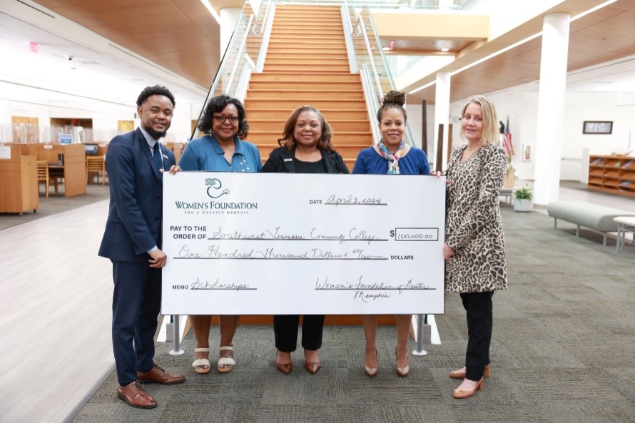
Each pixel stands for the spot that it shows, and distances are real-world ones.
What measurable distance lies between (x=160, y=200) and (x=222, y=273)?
0.52 metres

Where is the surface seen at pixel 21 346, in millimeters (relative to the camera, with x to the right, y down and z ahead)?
(-2051, 933, 3543)

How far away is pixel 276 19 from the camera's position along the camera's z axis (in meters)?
12.2

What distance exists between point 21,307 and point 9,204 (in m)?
5.49

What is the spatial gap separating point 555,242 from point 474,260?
5.58 m

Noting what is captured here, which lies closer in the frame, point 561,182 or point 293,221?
point 293,221

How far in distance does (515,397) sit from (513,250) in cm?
450

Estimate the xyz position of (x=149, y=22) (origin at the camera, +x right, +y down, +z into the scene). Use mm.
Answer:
(-3614, -4066, 11007)

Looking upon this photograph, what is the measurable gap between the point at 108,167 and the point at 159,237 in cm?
47

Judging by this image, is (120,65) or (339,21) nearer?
(339,21)

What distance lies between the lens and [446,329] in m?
4.03

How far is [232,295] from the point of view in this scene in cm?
281

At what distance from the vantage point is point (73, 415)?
8.57 feet

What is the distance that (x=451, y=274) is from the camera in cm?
285

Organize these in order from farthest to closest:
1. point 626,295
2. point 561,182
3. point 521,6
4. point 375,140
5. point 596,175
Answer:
point 561,182, point 596,175, point 521,6, point 375,140, point 626,295

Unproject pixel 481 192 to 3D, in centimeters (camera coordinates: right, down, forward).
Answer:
(86, -10, 267)

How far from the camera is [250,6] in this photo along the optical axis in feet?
30.2

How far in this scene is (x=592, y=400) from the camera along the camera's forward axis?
283 cm

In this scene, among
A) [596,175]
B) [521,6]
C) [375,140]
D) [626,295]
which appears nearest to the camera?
[626,295]

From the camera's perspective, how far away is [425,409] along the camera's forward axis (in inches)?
107

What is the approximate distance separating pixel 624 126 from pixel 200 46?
16.3 metres

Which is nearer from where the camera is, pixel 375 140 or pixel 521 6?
pixel 375 140

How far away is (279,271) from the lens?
282 cm
